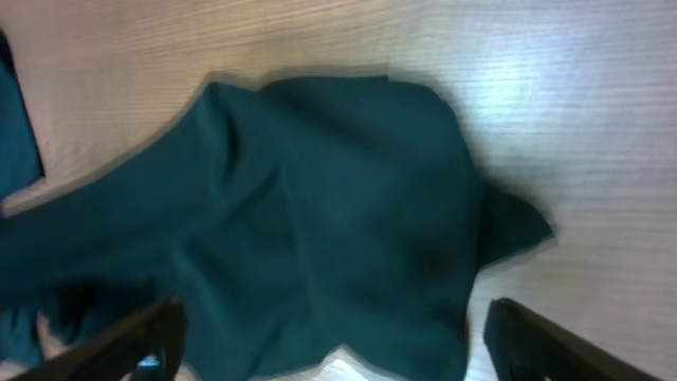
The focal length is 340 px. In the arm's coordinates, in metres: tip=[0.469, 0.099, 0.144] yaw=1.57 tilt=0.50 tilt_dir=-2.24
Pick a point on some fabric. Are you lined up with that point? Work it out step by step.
Fabric: pixel (307, 215)
Going straight down, the gripper lands at: (422, 217)
Gap right in the picture ≈ -0.087 m
Gap up in the picture ≈ -0.006 m
Picture right, in the arm's axes = (cos(yaw), sin(yaw)) = (cos(1.57), sin(1.57)) = (0.001, 1.000)
Picture up, in the arm's axes = (-sin(yaw), cos(yaw)) = (-1.000, 0.001)
Move = gap right × picture right + gap up × picture up = -0.087 × (0.001, 1.000) + (-0.006) × (-1.000, 0.001) = (0.006, -0.087) m
New position = tip + move = (0.469, 0.099) + (0.006, -0.087) = (0.475, 0.012) m
Distance to move = √(0.006² + (-0.087)²) = 0.087 m
Lined up (within 0.02 m)? 0.087 ≥ 0.02, so no
